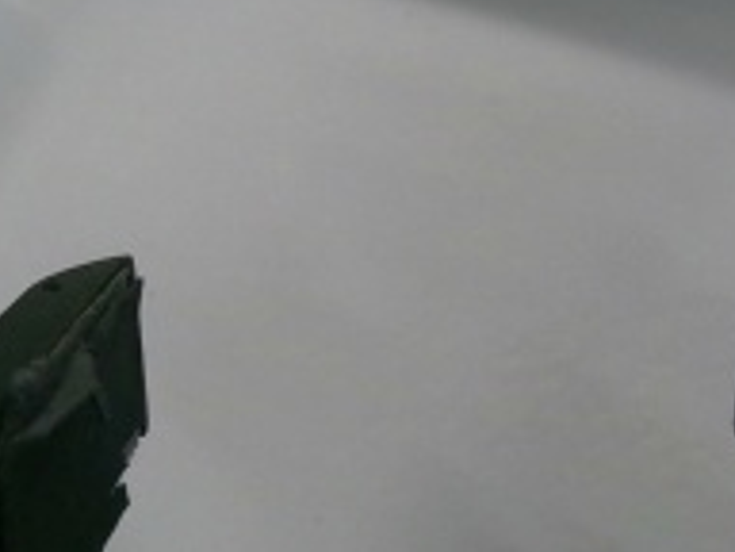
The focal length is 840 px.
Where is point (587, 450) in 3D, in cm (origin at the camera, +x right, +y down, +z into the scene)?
(4.3, 3.4, 16.3)

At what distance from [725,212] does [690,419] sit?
50mm

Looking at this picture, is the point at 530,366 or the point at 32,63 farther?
the point at 32,63

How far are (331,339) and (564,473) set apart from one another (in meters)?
0.056

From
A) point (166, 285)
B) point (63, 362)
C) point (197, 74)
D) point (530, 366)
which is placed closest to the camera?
point (63, 362)

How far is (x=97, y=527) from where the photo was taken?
8.2 cm

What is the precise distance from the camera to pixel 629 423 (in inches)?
6.44

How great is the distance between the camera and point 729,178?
7.36 inches

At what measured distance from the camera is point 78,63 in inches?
9.40

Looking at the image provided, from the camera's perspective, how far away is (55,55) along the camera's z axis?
0.242 metres

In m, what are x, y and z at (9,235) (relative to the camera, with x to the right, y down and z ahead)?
(-0.091, -0.010, 0.211)

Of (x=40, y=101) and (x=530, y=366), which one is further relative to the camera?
(x=40, y=101)

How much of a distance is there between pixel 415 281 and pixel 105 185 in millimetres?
87

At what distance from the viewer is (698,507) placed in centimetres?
15.4

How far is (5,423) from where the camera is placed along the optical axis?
6.7 centimetres

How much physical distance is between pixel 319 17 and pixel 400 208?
7.0 centimetres

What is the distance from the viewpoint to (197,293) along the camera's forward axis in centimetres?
19.4

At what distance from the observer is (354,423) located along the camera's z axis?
6.80 inches

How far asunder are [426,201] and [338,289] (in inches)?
1.19

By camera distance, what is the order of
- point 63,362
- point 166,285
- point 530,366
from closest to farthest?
point 63,362, point 530,366, point 166,285

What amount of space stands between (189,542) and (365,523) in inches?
1.39

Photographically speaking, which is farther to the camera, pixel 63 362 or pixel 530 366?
pixel 530 366

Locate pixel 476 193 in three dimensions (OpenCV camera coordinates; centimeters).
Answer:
(2.6, -1.9, 19.6)
